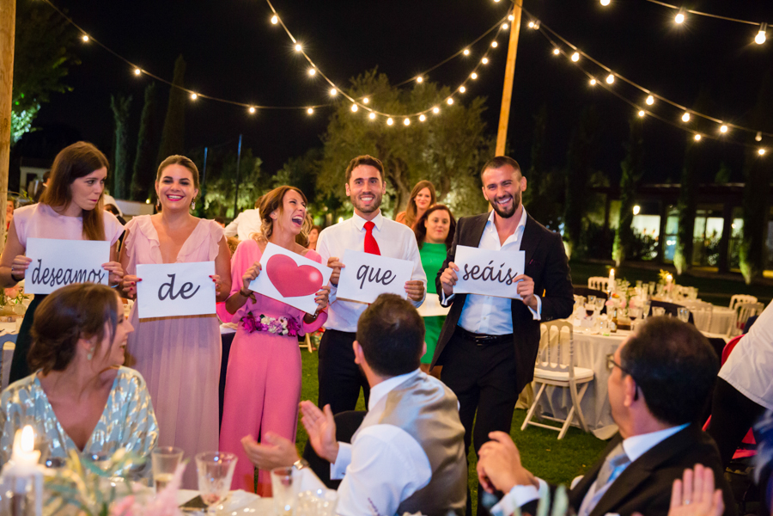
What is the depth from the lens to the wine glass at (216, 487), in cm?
154.0
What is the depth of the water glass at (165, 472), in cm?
144.2
